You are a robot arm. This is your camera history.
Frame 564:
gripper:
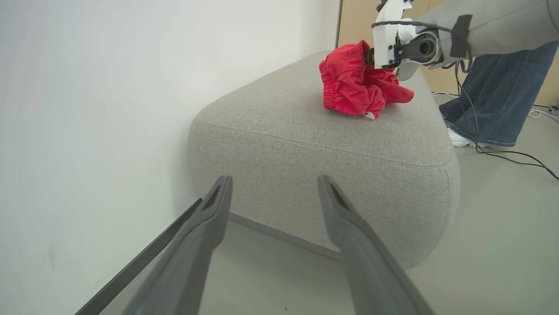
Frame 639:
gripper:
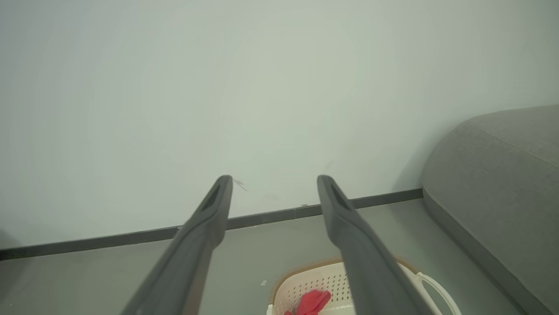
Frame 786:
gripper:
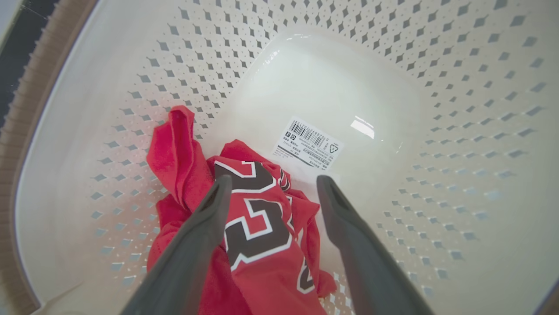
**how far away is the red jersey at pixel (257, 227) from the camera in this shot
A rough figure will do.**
I'd estimate 136 millimetres.

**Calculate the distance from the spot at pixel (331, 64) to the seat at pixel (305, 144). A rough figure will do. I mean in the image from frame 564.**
140 millimetres or so.

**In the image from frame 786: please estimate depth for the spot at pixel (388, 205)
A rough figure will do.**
About 192 millimetres.

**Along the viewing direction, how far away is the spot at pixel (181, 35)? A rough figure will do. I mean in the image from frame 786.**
Estimated at 150 millimetres.

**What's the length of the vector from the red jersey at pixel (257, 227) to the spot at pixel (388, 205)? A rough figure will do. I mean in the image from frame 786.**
Just about 124 millimetres.

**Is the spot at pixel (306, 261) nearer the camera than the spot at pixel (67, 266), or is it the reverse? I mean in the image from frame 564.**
The spot at pixel (67, 266) is nearer.

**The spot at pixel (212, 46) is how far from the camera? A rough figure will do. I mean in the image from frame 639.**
Somewhere near 410 millimetres.

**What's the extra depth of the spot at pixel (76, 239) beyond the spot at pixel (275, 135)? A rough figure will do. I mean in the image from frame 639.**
The spot at pixel (76, 239) sits 87 millimetres further back.

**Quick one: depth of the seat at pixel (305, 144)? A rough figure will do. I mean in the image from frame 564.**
It's roughly 377 millimetres from the lens.

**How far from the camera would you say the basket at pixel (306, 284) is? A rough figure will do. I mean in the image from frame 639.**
Roughly 431 millimetres from the viewpoint.

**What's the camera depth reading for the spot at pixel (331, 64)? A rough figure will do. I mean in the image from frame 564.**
Somewhere near 350 millimetres.

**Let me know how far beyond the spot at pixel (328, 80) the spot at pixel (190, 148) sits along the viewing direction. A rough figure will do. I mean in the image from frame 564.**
The gap is 135 millimetres.

